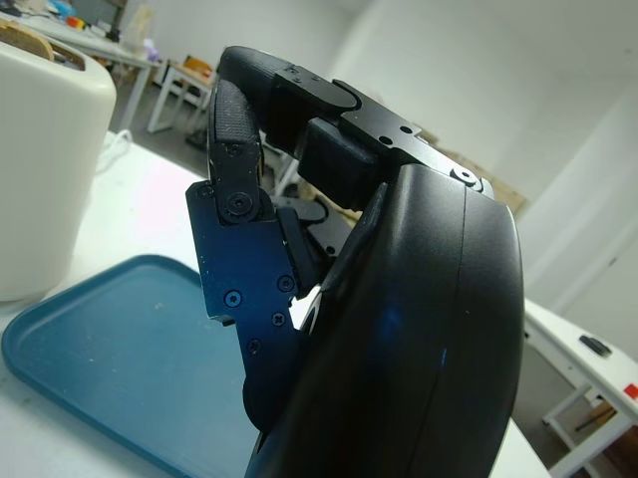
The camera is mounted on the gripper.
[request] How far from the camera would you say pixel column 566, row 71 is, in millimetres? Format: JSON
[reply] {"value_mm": 3001}
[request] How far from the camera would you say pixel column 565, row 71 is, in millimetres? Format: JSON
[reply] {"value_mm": 3006}
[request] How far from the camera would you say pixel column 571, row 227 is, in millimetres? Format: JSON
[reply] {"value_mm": 2764}
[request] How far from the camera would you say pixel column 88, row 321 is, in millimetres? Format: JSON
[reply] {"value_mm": 220}
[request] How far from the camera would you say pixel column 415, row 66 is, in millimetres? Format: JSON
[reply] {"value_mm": 3030}
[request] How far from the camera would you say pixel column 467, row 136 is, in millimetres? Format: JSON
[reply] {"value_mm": 3251}
